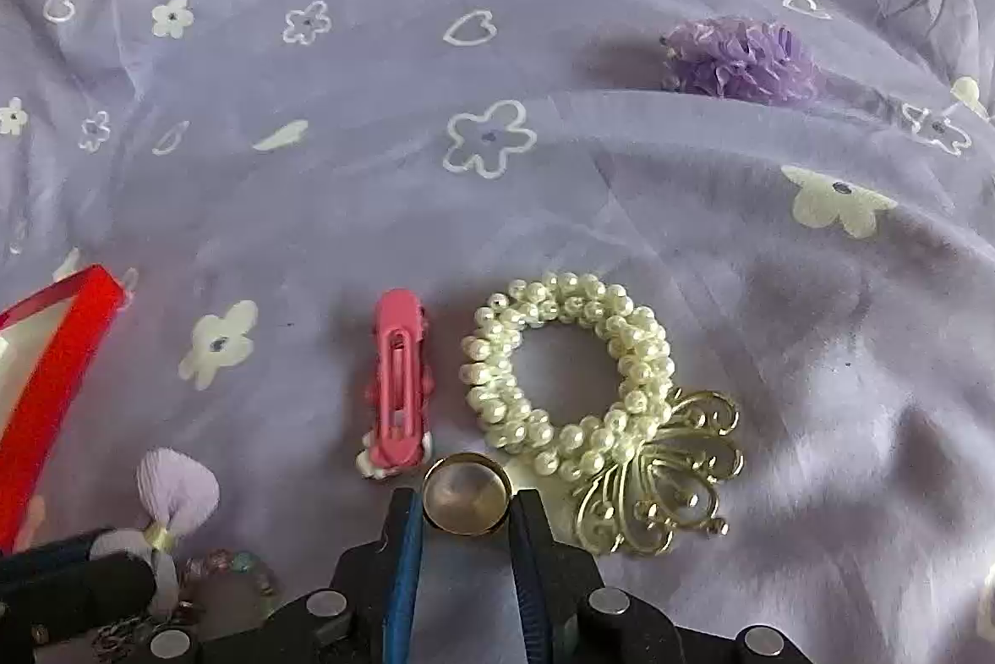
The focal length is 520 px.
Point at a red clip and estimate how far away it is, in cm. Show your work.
Pixel: (400, 390)
Edge pixels: (371, 381), (432, 389)
Apparent size = √((432 - 371)² + (389 - 381)²) = 62 px
Physical size ≈ 1.8 cm
Distance from the camera = focal length × physical size / apparent size = 520 × 1.8 / 62 = 15.1 cm
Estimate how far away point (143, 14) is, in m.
0.326
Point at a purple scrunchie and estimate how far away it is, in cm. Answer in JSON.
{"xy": [724, 58], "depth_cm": 18.2}
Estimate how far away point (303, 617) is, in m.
0.075
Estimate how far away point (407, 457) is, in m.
0.138
